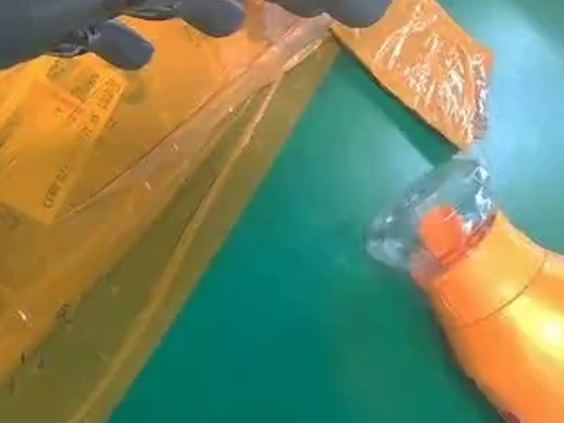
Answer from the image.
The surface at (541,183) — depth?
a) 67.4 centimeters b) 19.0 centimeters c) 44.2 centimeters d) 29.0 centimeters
c)
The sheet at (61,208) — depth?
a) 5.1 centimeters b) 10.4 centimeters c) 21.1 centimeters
c)
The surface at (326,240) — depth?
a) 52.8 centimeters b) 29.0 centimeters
b)
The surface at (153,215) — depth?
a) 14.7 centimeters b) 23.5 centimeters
b)
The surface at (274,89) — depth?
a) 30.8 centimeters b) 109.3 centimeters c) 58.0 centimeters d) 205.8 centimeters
a)
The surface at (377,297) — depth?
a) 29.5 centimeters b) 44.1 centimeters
a)
